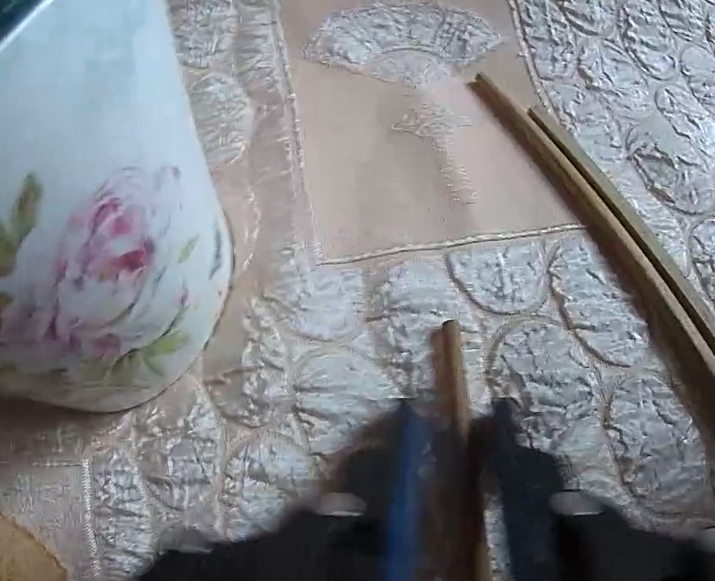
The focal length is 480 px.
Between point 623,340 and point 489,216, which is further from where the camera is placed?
point 489,216

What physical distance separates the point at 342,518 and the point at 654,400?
0.10m

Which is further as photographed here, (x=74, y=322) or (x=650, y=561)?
(x=74, y=322)

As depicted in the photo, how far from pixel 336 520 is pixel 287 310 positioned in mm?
72

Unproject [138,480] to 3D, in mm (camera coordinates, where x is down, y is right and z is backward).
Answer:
(55, -68, -126)

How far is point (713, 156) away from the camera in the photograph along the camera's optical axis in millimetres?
150

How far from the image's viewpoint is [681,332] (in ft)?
0.40

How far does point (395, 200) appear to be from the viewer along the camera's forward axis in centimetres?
15.4

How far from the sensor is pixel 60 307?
80mm

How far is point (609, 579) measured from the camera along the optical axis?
0.06m

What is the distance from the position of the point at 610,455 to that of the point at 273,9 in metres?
0.20

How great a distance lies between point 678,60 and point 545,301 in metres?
0.15

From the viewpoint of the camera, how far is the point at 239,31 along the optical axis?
0.17 meters

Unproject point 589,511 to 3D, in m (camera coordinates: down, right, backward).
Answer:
(0.041, 0.041, -0.075)

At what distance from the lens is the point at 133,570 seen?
0.11 m

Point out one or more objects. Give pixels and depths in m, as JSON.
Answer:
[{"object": "embroidered fan panel", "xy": [408, 120], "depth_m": 0.167}, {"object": "white cup", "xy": [45, 220], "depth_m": 0.066}]

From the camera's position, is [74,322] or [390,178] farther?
[390,178]

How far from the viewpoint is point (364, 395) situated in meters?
0.13
